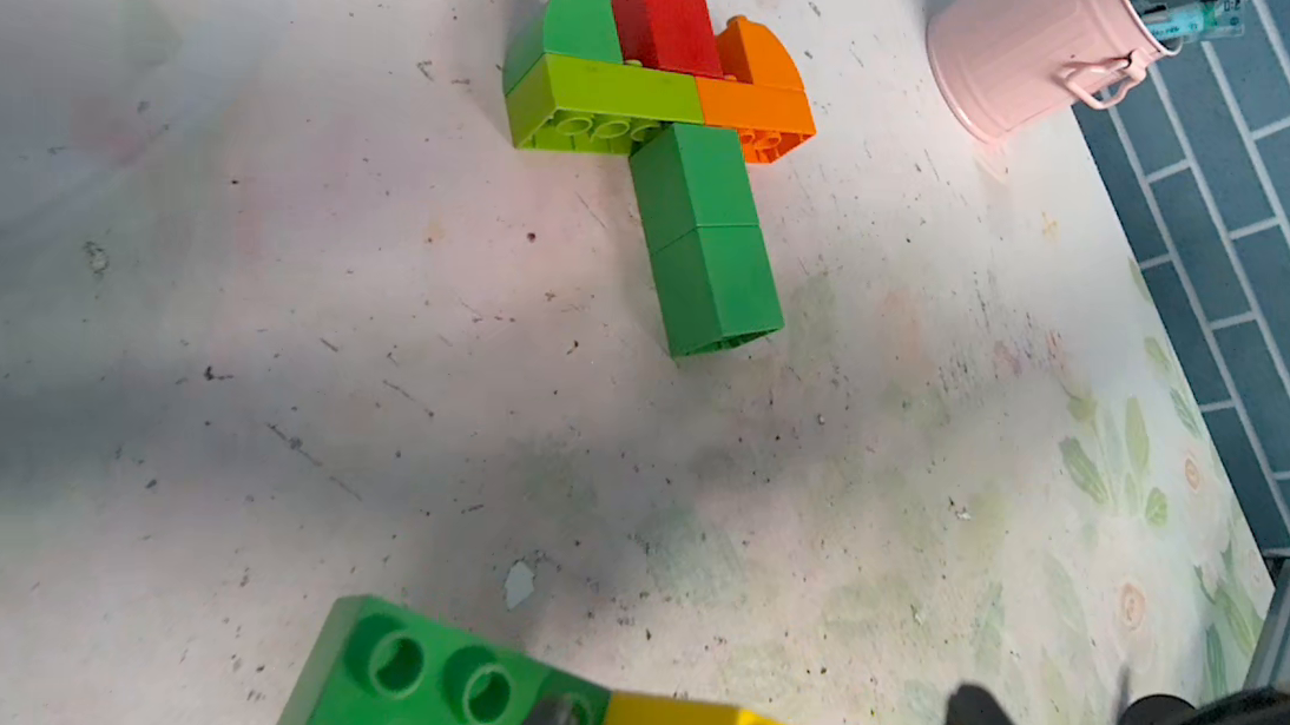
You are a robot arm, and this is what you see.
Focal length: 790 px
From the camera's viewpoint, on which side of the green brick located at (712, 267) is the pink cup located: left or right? right
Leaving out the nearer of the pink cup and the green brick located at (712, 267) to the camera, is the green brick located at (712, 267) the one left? no
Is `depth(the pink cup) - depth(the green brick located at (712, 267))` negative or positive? positive
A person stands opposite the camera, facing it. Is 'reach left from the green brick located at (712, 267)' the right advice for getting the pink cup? yes
